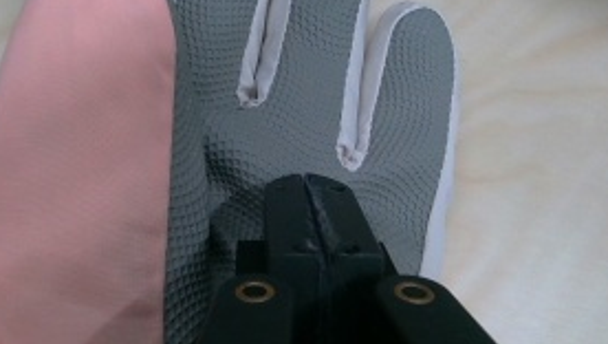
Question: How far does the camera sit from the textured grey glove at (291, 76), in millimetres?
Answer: around 131 mm

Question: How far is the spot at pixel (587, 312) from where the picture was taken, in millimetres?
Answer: around 136 mm

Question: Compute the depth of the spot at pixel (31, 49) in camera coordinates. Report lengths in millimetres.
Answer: around 114 mm

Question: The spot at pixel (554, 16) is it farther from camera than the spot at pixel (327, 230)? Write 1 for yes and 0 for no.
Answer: 1

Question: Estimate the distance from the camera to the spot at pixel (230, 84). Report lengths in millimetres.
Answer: around 129 mm

